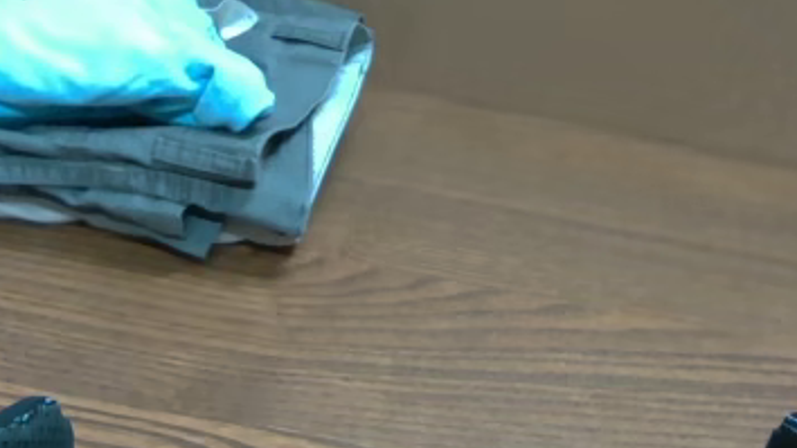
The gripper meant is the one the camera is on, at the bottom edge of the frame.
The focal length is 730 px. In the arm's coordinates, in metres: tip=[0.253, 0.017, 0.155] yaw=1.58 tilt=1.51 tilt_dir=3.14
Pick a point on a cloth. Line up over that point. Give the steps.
Cloth: at (3, 30)
Spot straight below the gripper: below the picture
Offset right in the picture: about -0.182 m
Offset up in the picture: about 0.255 m
Picture right, in the arm's axes = (cos(yaw), sin(yaw)) = (cos(1.58), sin(1.58)) = (-0.009, 1.000)
Picture up, in the arm's axes = (-sin(yaw), cos(yaw)) = (-1.000, -0.009)
Move = offset right * picture right + offset up * picture up = -0.182 * (-0.009, 1.000) + 0.255 * (-1.000, -0.009) = (-0.253, -0.184) m
Target = tip + move = (0.253, 0.017) + (-0.253, -0.184) = (0.000, -0.167) m
Distance to move = sqrt((-0.253)^2 + (-0.184)^2) = 0.313 m
Lined up before moving (within 0.02 m)? 0.313 >= 0.02, so no
